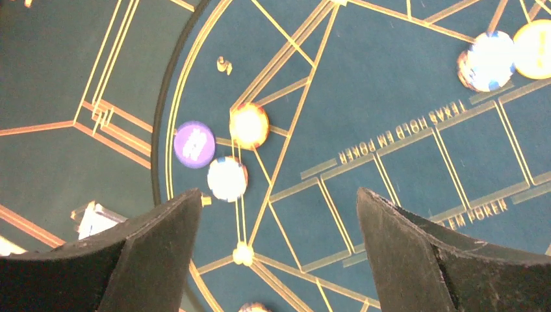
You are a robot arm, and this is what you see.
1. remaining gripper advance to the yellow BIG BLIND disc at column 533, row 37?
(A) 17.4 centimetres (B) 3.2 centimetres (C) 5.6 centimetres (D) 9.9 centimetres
A
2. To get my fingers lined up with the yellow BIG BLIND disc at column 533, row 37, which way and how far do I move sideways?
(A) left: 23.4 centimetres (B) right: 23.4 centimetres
B
